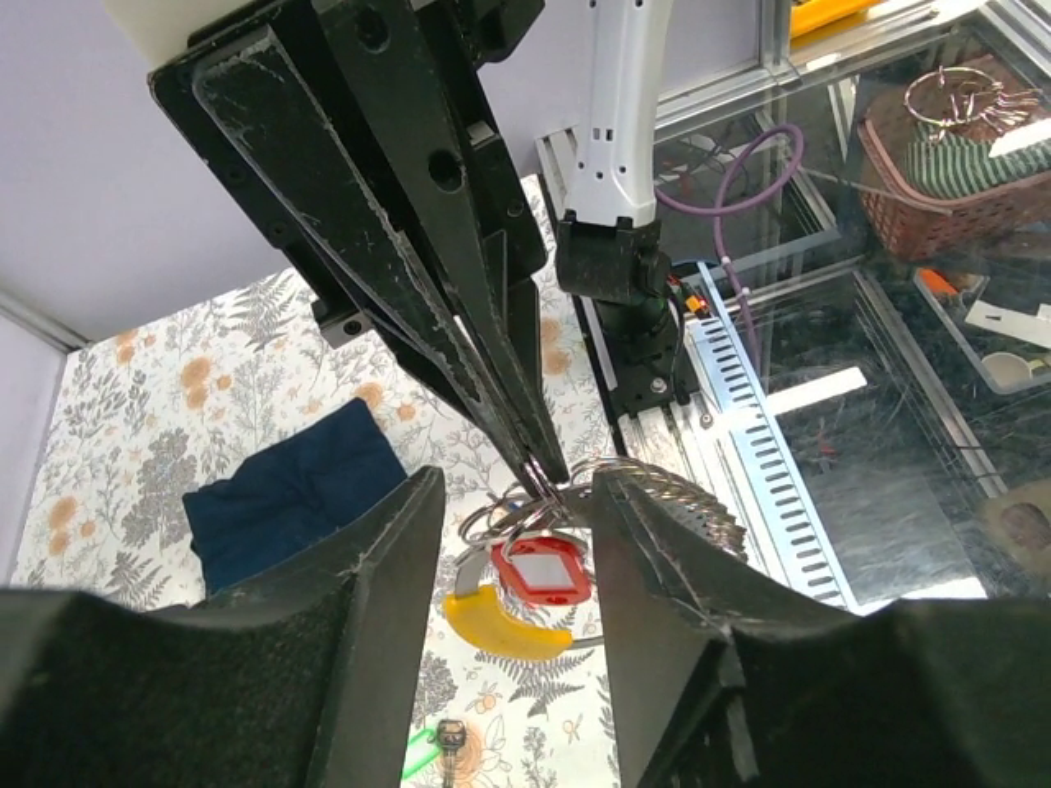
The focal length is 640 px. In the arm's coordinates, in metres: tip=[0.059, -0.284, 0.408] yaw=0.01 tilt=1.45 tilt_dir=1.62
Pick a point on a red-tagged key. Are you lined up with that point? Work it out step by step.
Red-tagged key: at (546, 573)
Spot straight below the gripper: (532, 508)
Gap right in the picture ~ -0.003 m
Gap up in the picture ~ -0.010 m
Picture right, in the arm's axes = (cos(yaw), sin(yaw)) = (cos(0.01), sin(0.01)) = (1.000, 0.010)
Picture up, in the arm's axes = (-sin(yaw), cos(yaw)) = (-0.010, 1.000)
Move = gap right * picture right + gap up * picture up = -0.003 * (1.000, 0.010) + (-0.010) * (-0.010, 1.000) = (-0.003, -0.010) m
Target = tip + move = (0.059, -0.284) + (-0.003, -0.010) = (0.056, -0.294) m
Distance to move = sqrt((-0.003)**2 + (-0.010)**2) = 0.010 m
Lined up (within 0.02 m)? 0.010 < 0.02, so yes
